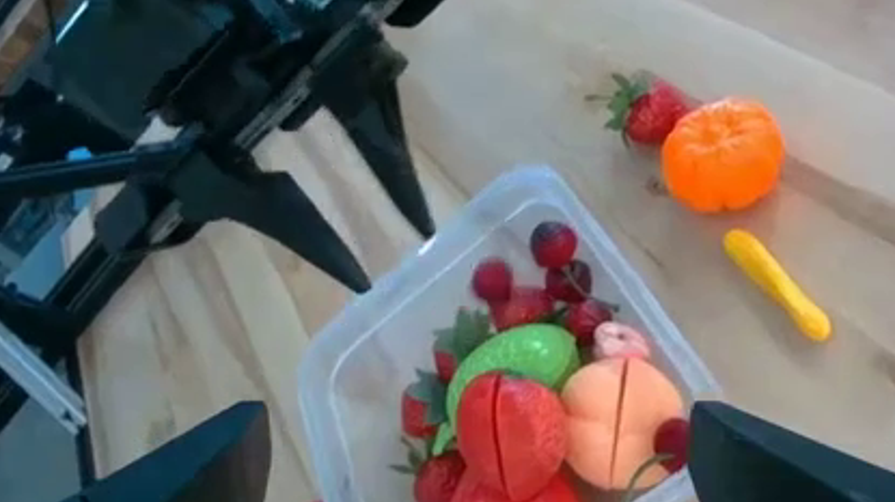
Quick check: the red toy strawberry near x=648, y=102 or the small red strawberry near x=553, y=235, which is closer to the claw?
The small red strawberry.
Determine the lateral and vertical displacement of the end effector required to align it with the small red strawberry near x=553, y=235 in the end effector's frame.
1.7 inches to the right, then 1.0 inches down.
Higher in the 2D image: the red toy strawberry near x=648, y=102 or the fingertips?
The red toy strawberry near x=648, y=102.
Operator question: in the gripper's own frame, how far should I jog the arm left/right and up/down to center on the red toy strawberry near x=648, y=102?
3.7 inches to the right, then 1.2 inches up.
